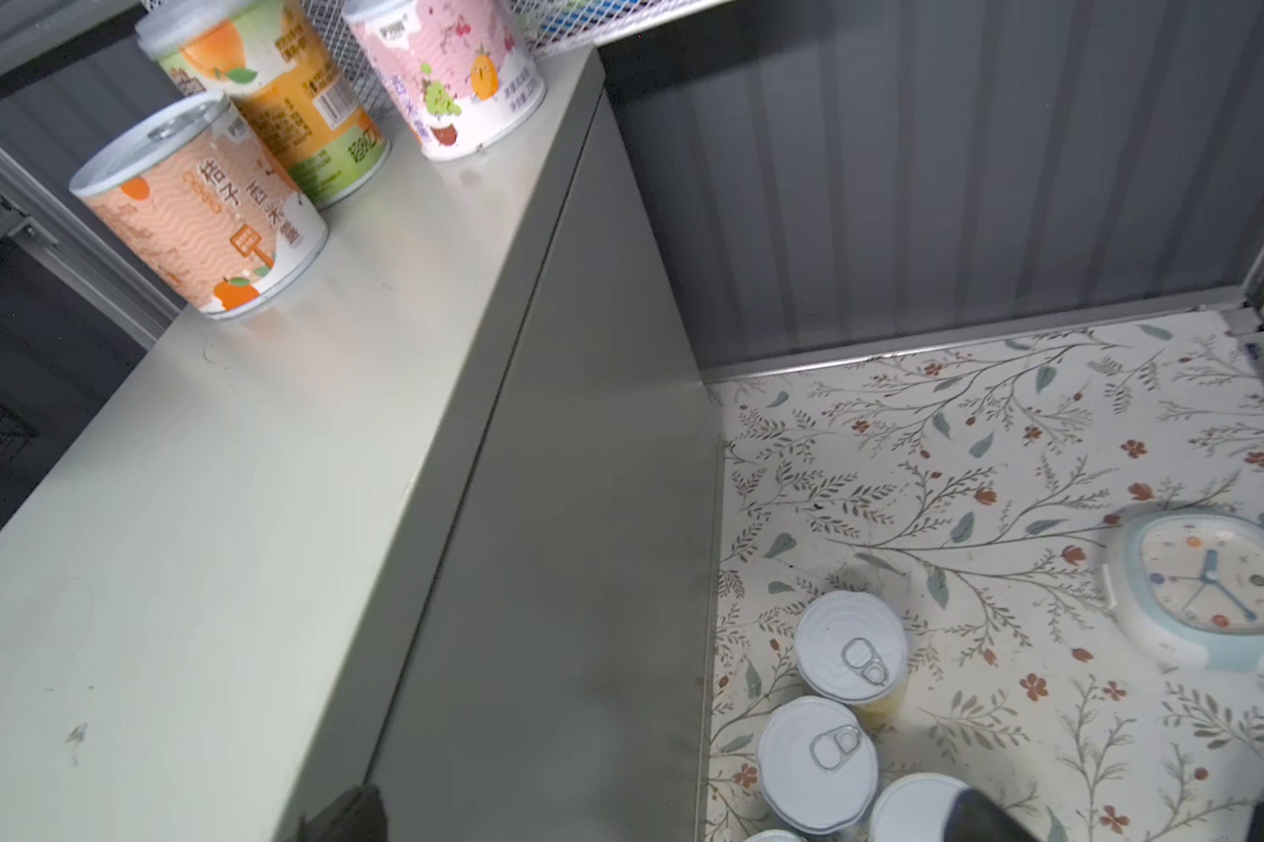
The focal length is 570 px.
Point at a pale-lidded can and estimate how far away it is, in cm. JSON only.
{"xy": [187, 185], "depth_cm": 23.9}
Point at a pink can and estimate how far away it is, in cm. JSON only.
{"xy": [447, 51], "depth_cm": 26.0}
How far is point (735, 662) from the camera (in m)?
0.47
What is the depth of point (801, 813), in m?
0.35
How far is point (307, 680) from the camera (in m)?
0.14
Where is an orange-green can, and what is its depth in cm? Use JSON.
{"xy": [237, 47], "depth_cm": 26.6}
